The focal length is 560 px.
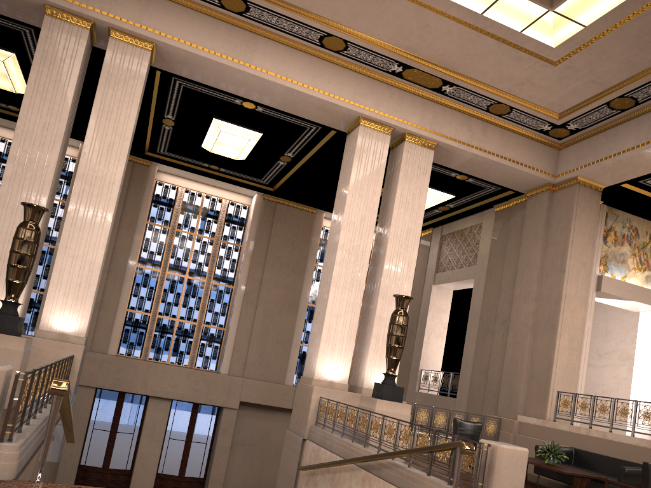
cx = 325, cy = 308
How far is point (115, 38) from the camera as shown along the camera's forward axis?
9.62m

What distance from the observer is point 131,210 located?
16.0 m

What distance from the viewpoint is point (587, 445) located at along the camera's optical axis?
1009 centimetres

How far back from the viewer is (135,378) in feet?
50.7

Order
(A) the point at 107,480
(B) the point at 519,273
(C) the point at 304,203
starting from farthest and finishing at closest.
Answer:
(C) the point at 304,203 > (A) the point at 107,480 > (B) the point at 519,273

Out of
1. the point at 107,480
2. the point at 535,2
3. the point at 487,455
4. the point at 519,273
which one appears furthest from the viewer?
the point at 107,480

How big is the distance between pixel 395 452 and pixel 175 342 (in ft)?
38.0

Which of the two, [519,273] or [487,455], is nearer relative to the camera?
[487,455]

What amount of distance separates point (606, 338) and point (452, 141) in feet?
31.0

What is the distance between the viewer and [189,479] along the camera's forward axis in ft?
53.5

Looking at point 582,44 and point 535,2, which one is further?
point 582,44

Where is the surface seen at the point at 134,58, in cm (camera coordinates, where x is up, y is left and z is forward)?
(434, 331, 971)

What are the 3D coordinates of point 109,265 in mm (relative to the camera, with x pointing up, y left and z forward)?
(1204, 6062, 15685)

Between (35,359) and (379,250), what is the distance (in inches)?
260

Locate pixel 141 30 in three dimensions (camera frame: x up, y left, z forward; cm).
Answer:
(477, 316, 961)

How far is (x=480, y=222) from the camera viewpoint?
15385 mm

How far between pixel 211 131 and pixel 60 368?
8.06 m

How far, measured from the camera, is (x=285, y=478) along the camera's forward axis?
10.5m

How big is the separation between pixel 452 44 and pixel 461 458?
763 centimetres

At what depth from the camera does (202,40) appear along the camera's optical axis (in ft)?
32.7

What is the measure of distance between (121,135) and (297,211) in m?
8.54

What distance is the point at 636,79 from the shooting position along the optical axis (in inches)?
388
